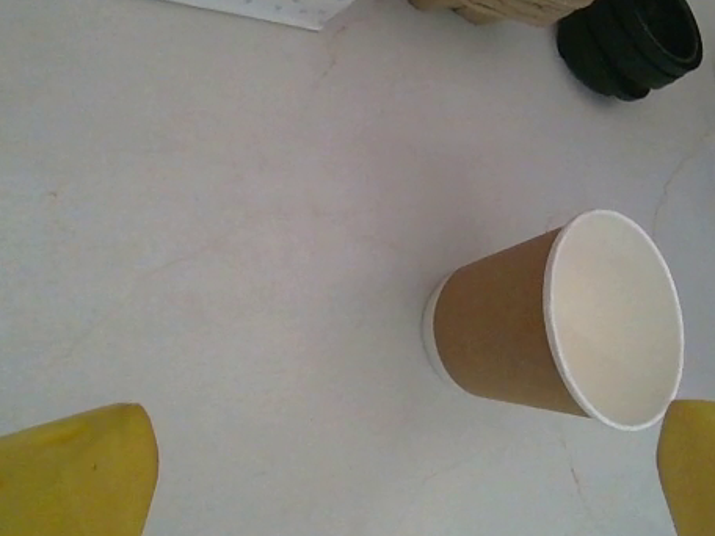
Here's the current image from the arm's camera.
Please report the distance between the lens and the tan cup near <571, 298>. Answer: ~30.1cm
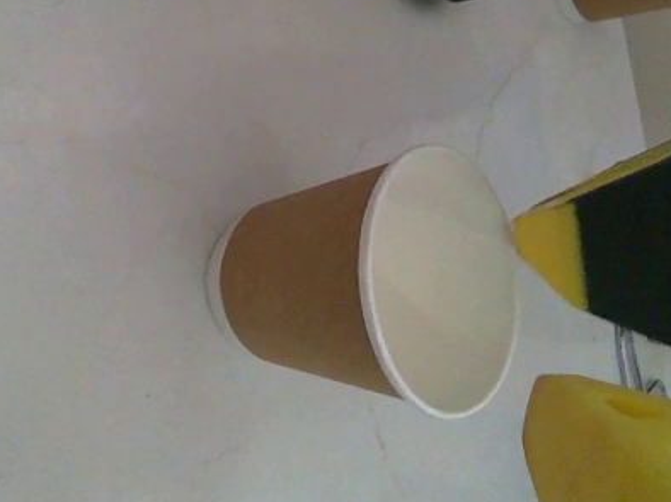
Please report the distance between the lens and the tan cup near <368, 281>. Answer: ~19.0cm
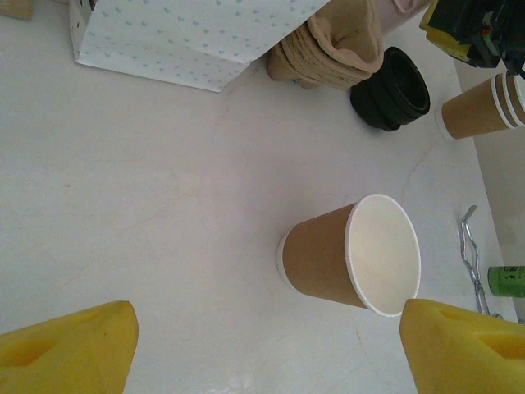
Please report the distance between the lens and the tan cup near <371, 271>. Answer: ~27.3cm
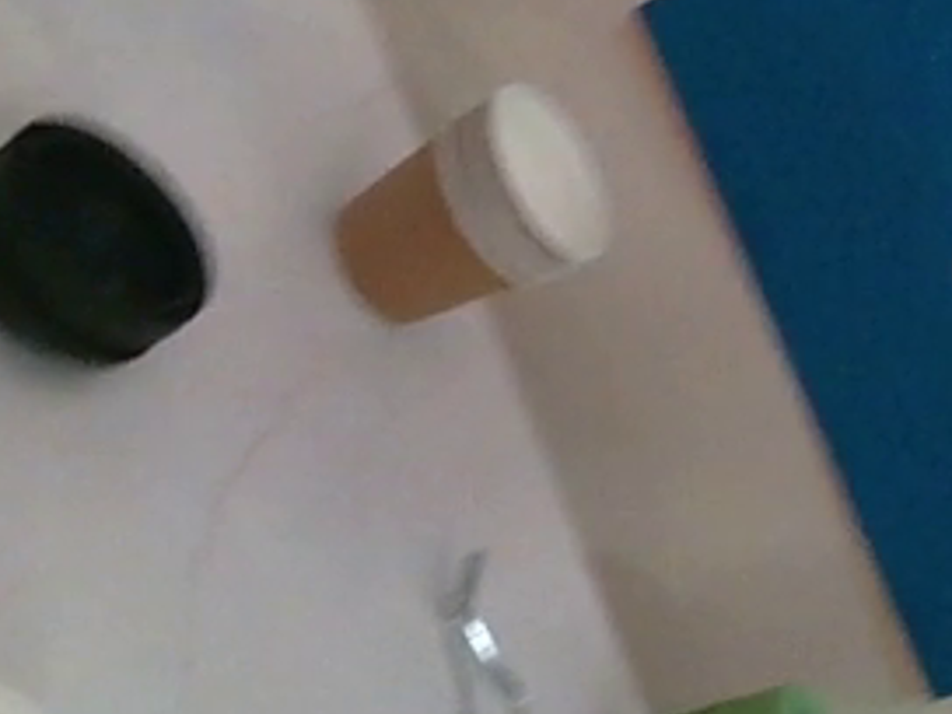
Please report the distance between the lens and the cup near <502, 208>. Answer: ~59.7cm
